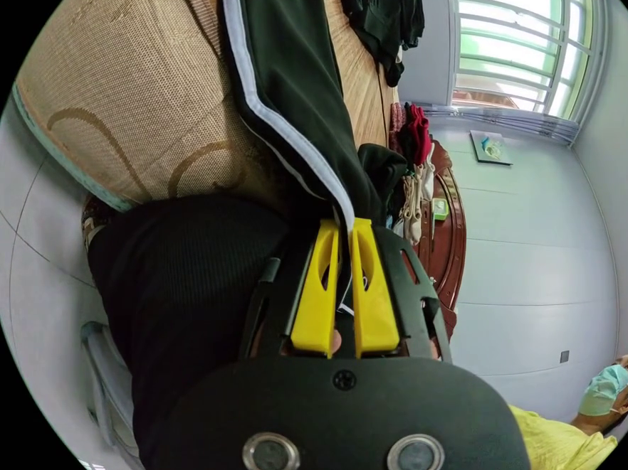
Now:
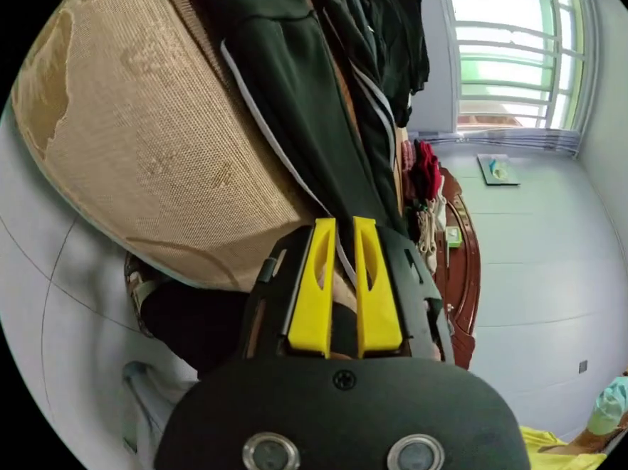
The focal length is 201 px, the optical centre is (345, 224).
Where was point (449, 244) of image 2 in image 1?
[435, 216]
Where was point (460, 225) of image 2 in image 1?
[447, 199]
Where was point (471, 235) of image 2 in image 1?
[458, 210]
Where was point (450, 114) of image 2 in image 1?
[446, 87]
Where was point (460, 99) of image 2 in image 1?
[457, 73]
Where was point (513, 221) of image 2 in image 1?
[502, 200]
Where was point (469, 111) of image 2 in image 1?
[466, 87]
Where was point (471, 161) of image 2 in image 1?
[463, 136]
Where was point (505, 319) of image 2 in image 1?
[488, 298]
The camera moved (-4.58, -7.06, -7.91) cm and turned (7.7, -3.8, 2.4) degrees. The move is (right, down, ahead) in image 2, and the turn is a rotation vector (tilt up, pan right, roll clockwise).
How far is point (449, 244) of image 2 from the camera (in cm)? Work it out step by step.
Same point in image 1: (435, 216)
Lens distortion: too large to triangulate
Depth ≈ 172.9 cm
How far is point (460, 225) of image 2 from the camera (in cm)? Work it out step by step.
Same point in image 1: (447, 199)
Lens distortion: too large to triangulate
Depth ≈ 189.8 cm
